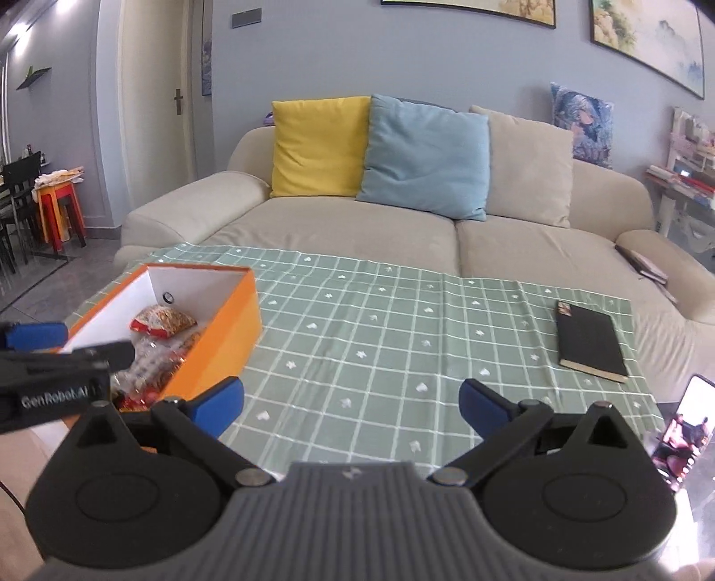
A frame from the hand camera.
Out of the spot at pixel (82, 405) and the worktop at (402, 340), which one is the farther away?
Answer:
The worktop at (402, 340), it's more distant.
Camera-to-spot at pixel (537, 280) range? A rough figure will do.
Answer:
Roughly 714 mm from the viewpoint.
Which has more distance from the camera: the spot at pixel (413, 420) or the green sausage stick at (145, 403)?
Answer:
This image doesn't seem to have a green sausage stick in it.
